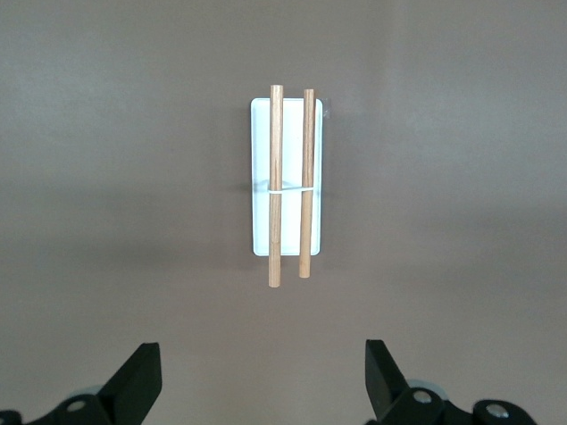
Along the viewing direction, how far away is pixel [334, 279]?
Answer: 56.6 centimeters
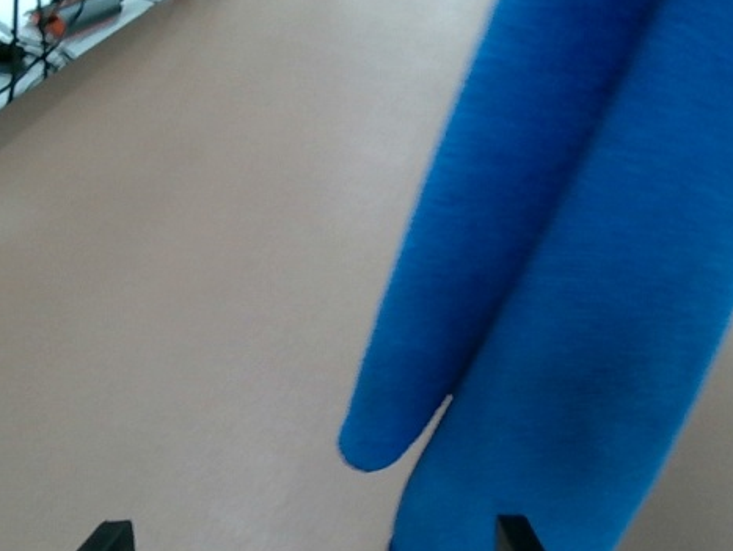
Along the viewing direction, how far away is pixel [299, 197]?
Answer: 58.1 centimeters
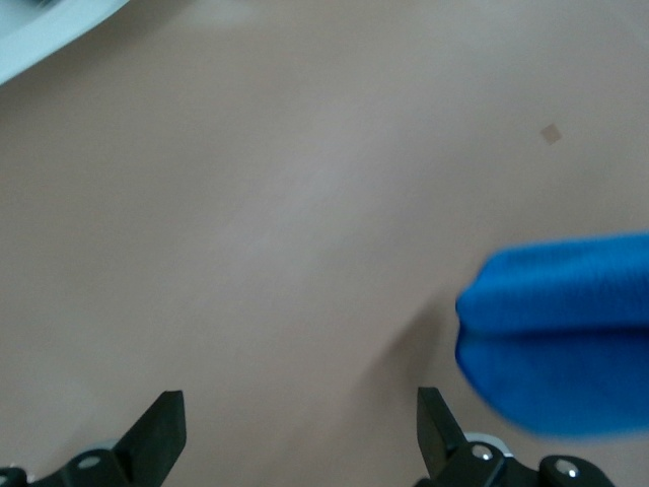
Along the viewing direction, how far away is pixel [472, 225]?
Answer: 47.3 centimeters
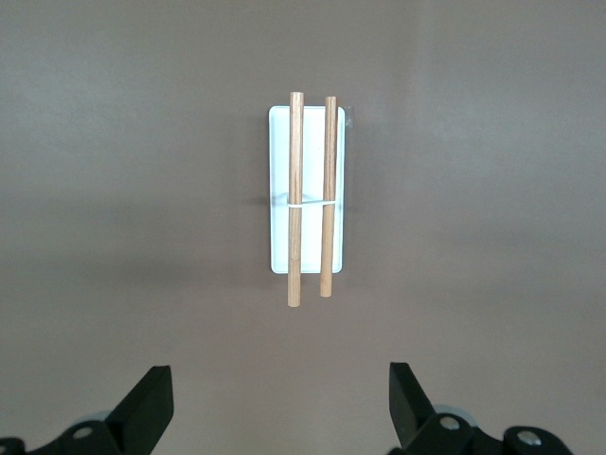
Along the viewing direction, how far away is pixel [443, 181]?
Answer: 54.1 centimeters
